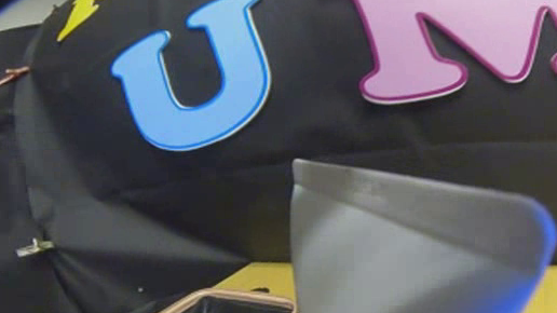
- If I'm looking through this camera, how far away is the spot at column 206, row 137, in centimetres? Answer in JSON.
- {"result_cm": 57.6}
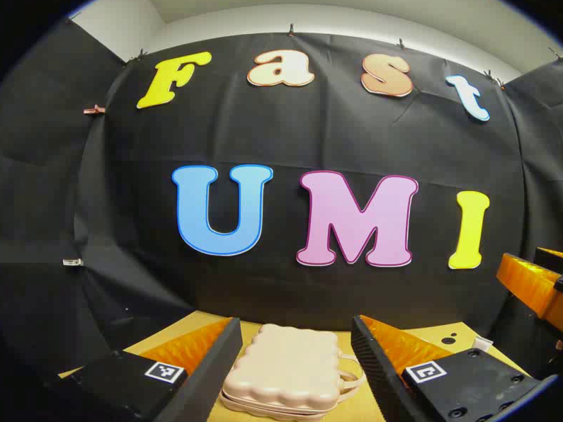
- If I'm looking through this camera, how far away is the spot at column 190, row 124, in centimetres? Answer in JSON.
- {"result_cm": 68.7}
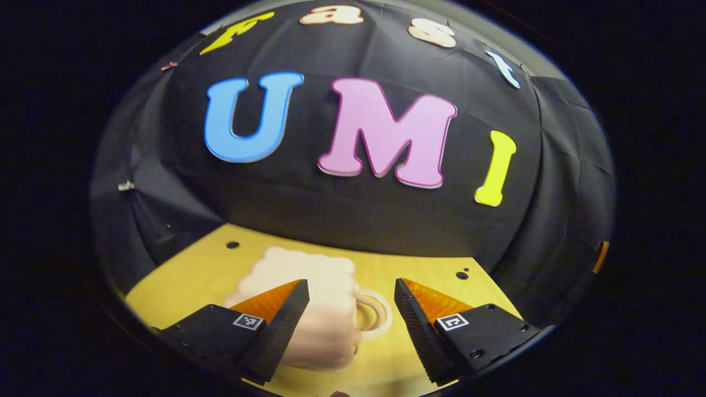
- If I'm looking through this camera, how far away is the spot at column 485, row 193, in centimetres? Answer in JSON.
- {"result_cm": 51.1}
